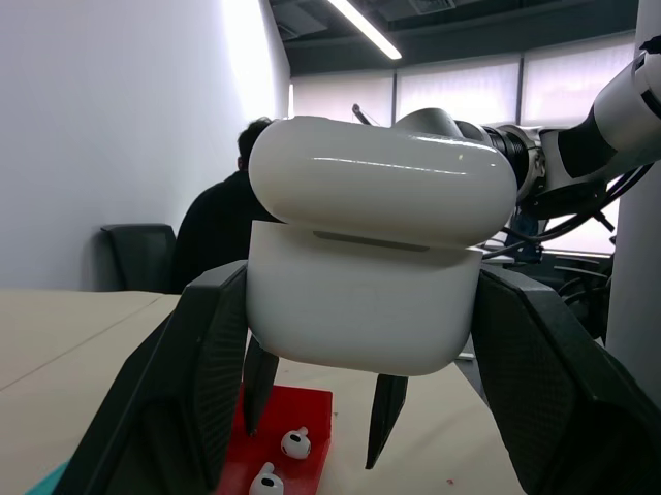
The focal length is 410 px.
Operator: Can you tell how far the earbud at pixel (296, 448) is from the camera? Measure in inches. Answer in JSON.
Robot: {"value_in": 10.4}
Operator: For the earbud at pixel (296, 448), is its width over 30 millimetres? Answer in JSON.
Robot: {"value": false}
